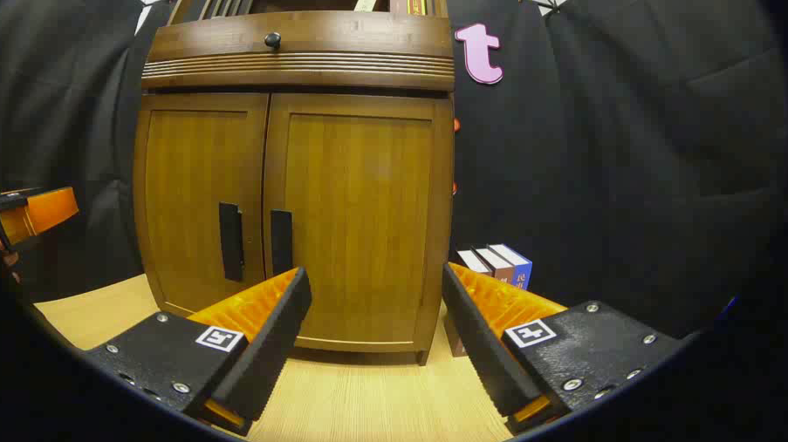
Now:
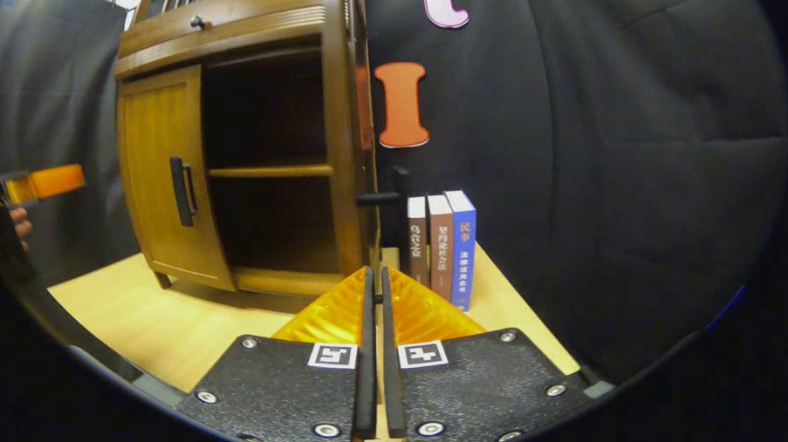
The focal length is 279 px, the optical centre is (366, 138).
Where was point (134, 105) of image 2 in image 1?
[164, 124]
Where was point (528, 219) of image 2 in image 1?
[535, 268]
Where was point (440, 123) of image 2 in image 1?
[470, 178]
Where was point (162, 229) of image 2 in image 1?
[187, 272]
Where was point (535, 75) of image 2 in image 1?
[556, 135]
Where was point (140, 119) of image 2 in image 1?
[172, 143]
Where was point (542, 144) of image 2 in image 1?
[555, 199]
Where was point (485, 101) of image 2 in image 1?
[511, 158]
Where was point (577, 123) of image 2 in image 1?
[588, 181]
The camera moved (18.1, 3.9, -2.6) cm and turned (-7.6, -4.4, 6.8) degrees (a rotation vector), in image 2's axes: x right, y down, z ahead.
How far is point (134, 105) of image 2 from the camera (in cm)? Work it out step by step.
Match in image 1: (164, 124)
Lens distortion: too large to triangulate
Estimated depth ≈ 46.1 cm
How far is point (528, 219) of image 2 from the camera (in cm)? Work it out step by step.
Match in image 1: (535, 268)
Lens distortion: too large to triangulate
Estimated depth ≈ 86.4 cm
